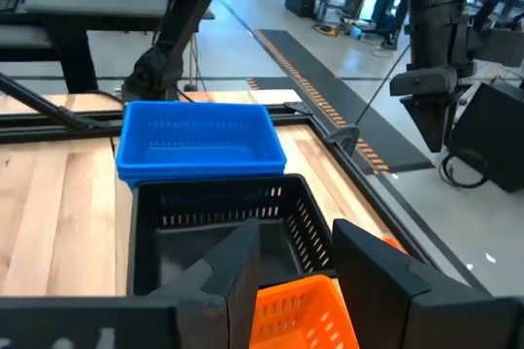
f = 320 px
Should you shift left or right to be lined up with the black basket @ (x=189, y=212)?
Left, I think.

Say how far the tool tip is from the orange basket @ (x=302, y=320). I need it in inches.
Approximately 6.3 in.

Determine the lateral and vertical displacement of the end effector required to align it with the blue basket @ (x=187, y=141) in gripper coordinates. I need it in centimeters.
You'd move 11.3 cm left and 4.0 cm down.

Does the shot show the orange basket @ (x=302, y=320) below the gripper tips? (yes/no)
Yes.

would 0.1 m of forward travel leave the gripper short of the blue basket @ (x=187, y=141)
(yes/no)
yes

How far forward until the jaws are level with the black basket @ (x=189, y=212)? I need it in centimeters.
Close to 17.9 cm.

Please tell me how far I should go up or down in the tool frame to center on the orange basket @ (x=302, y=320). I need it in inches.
Go 5.2 in down.

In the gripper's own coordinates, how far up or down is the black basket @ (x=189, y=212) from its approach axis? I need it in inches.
You'd move 3.4 in down.

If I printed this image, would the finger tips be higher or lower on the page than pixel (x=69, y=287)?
In the image, the finger tips appear higher than pixel (x=69, y=287).

